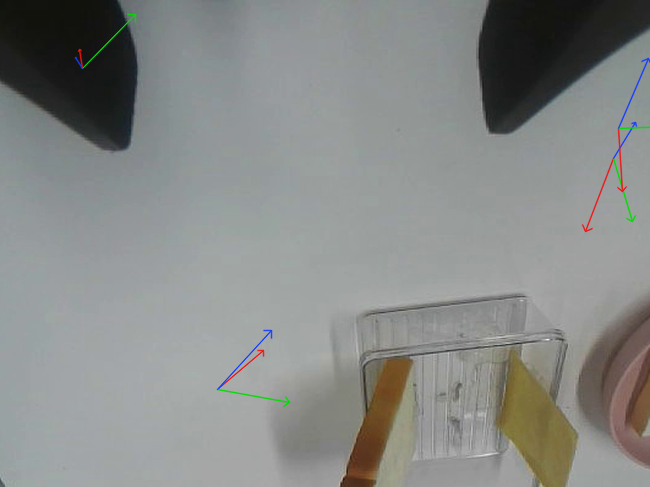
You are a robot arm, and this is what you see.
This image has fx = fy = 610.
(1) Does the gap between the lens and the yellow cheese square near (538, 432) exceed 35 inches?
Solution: no
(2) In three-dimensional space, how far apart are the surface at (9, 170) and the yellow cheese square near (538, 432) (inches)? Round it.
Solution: Between the surface at (9, 170) and the yellow cheese square near (538, 432), the distance is 15 inches.
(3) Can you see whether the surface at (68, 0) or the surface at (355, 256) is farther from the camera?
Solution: Between the surface at (68, 0) and the surface at (355, 256), the object deeper in the scene is the surface at (355, 256).
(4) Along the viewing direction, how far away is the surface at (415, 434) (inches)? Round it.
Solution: Along the camera's viewing axis, the surface at (415, 434) is 20 inches out.
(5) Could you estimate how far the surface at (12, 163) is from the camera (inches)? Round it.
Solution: From the lens, the surface at (12, 163) is about 14 inches away.
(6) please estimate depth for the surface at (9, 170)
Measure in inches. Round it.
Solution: The surface at (9, 170) lies at roughly 14 inches from the camera.
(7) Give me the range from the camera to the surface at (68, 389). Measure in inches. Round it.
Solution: The camera is separated from the surface at (68, 389) by 18 inches.
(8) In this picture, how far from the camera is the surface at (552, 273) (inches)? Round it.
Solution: Seen from the camera, the surface at (552, 273) lies at a depth of 17 inches.
